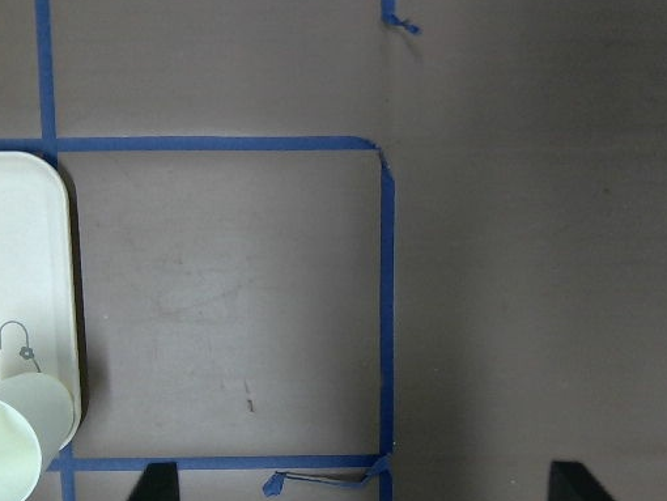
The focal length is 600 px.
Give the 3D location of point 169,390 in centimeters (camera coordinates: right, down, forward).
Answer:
(-12.3, 10.5, 45.1)

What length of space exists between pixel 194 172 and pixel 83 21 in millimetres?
127

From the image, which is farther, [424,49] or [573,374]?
[573,374]

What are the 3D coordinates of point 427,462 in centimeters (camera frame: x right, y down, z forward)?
(7.2, 16.3, 46.5)

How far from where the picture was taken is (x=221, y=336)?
1.468 ft

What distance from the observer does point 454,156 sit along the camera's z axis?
0.439m

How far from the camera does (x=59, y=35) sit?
417 mm

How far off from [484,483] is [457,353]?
0.349ft

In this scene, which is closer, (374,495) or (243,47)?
(243,47)

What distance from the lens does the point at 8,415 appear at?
1.463ft

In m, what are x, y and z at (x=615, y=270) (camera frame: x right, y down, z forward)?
(0.210, 0.015, 0.454)

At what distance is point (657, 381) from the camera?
0.466 meters

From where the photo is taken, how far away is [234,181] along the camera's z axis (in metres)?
0.434

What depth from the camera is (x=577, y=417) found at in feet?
1.531

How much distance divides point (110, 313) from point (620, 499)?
0.418 meters

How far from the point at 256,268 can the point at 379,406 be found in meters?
0.140

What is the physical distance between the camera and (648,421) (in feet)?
1.541

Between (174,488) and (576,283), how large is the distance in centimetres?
38.4

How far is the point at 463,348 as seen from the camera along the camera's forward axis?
456 mm

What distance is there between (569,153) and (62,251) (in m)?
0.374
